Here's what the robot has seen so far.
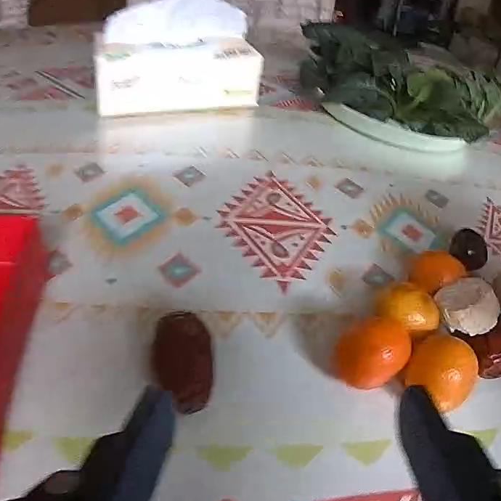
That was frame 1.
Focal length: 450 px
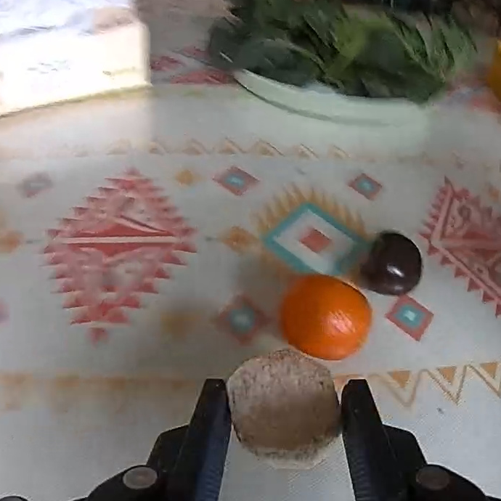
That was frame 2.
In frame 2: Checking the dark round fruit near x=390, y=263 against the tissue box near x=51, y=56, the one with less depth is the dark round fruit.
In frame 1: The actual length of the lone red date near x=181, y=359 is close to 4.3 cm.
